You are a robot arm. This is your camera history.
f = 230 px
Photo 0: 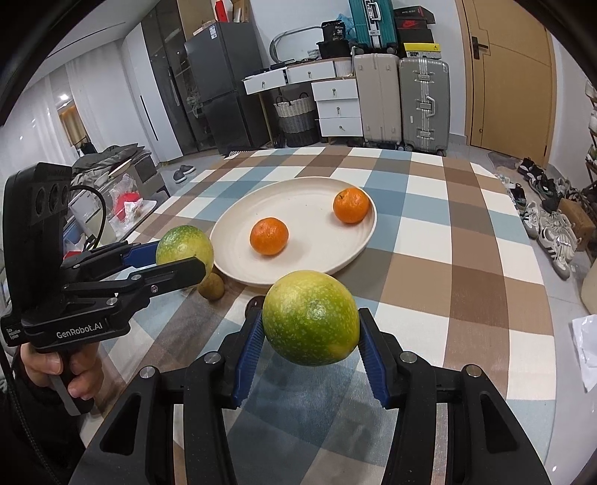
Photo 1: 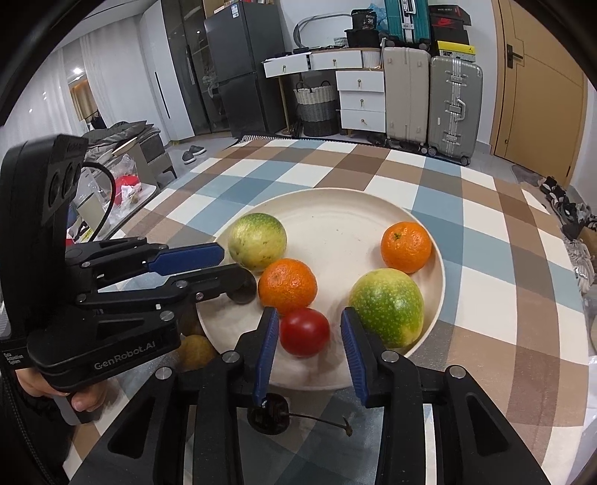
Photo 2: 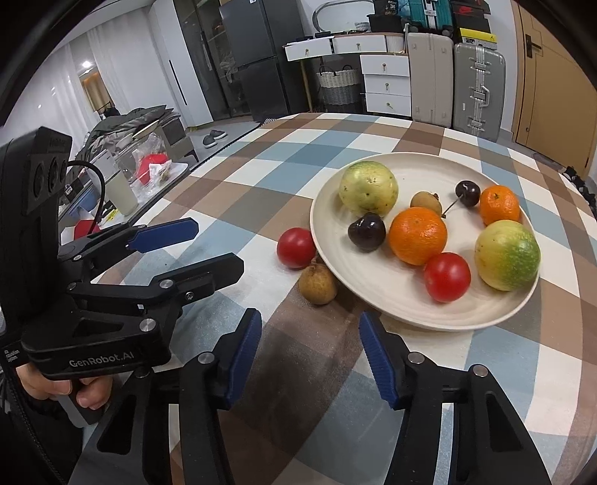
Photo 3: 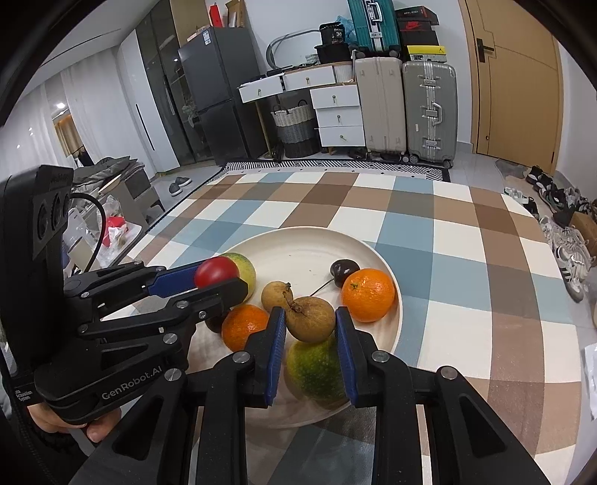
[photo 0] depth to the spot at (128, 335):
23cm
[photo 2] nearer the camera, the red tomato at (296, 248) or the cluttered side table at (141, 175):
the red tomato
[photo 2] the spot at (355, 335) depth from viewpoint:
15cm
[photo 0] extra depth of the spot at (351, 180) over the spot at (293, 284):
29cm
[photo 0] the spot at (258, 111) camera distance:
206cm
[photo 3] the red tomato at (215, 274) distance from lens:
14cm
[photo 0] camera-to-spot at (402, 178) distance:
38cm
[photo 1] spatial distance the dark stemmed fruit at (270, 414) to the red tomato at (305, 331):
6cm
